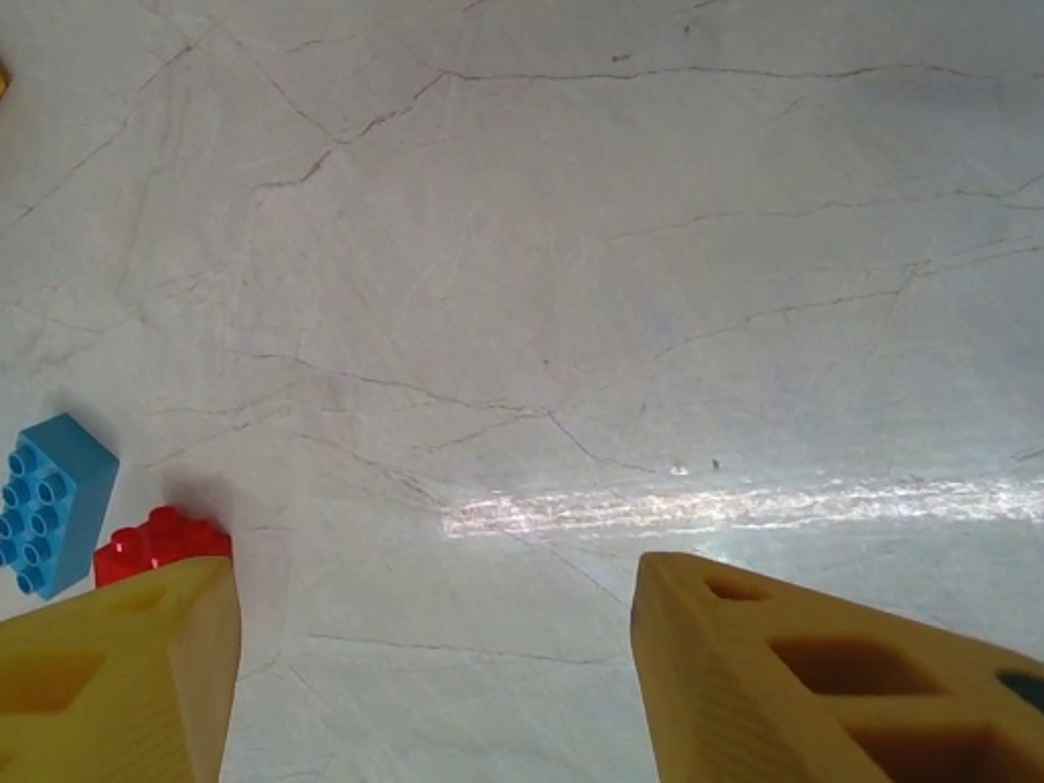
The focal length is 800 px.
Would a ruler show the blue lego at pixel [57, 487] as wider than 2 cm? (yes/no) yes
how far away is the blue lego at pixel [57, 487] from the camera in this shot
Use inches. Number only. 10.7
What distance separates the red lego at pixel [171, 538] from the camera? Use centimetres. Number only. 25.8
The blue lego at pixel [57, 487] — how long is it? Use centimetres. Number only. 6.5
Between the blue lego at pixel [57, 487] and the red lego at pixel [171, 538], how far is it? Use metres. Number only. 0.048
